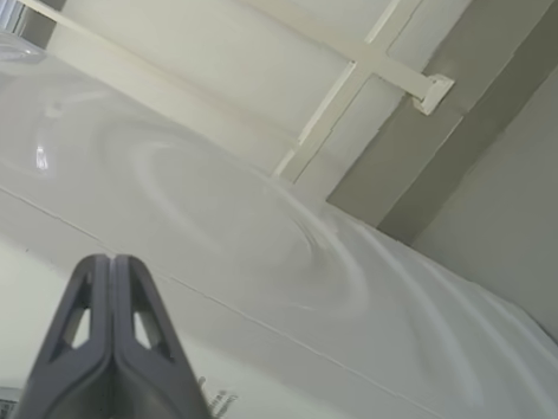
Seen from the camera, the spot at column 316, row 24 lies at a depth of 103.3 centimeters.
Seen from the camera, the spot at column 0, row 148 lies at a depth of 34.8 centimeters.
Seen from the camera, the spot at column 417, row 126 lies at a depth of 114.4 centimeters.
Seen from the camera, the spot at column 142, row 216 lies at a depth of 38.2 centimeters.
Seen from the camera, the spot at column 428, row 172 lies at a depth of 108.2 centimeters.
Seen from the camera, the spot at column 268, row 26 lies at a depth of 103.7 centimeters.
